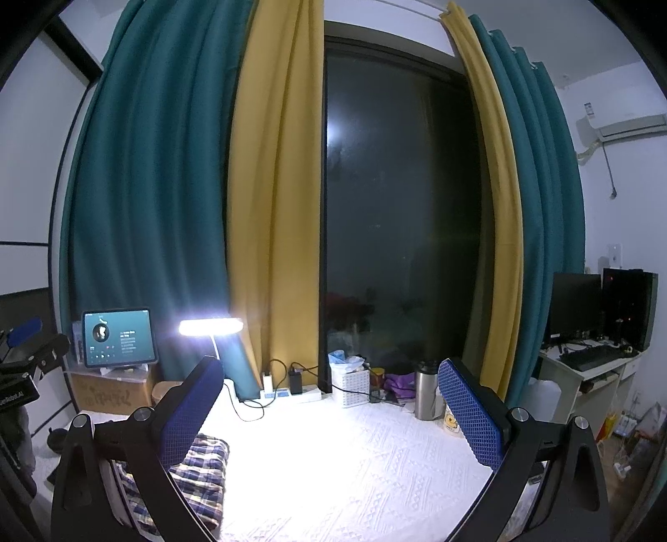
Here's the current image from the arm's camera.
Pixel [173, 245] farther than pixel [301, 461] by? 188 mm
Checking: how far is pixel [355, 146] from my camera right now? 787 mm
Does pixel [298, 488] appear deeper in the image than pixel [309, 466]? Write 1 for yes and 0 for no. 0
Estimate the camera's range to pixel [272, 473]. 429 mm
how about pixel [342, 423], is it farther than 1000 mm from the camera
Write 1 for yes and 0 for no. 0
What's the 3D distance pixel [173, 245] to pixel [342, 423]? 696 mm
